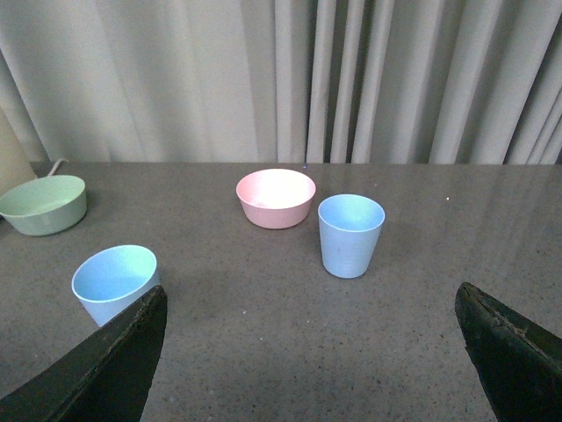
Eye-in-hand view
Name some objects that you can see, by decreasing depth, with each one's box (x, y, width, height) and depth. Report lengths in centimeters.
- pink bowl: [236, 169, 80, 60]; 59.4 cm
- beige container: [0, 110, 37, 86]; 59.0 cm
- light green bowl: [0, 175, 87, 61]; 59.0 cm
- light blue cup: [318, 194, 67, 85]; 45.5 cm
- light blue cup: [72, 245, 88, 82]; 37.0 cm

